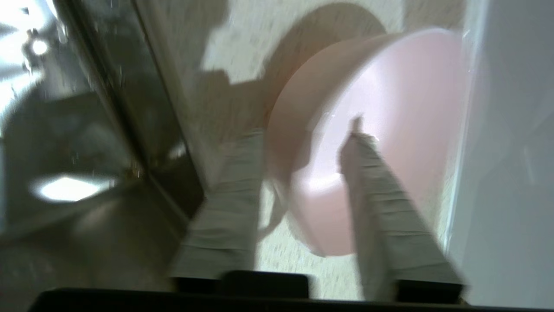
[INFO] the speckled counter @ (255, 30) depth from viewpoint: 5.8 inches
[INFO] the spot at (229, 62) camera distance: 5.7 inches
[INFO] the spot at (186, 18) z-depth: 5.1 inches
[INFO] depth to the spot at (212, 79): 5.6 inches
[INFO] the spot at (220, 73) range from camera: 5.7 inches
